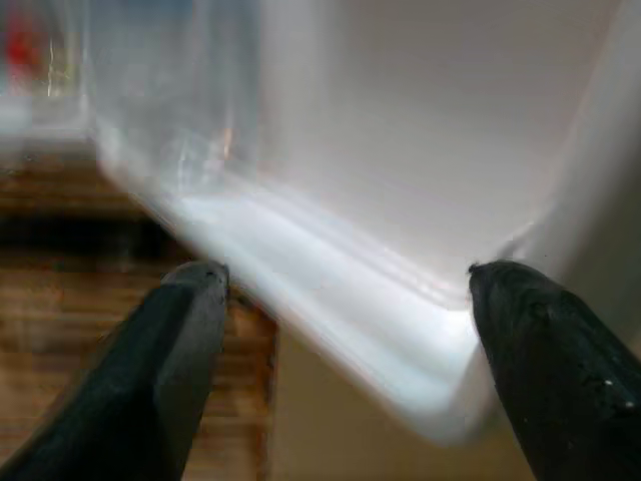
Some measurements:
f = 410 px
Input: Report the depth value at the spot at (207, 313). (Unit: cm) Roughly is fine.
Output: 8
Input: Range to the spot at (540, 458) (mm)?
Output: 72
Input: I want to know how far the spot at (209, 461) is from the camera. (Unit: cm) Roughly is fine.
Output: 89
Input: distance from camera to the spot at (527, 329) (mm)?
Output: 73
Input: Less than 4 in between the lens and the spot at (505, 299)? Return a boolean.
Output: true
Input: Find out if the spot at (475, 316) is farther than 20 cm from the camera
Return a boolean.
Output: false
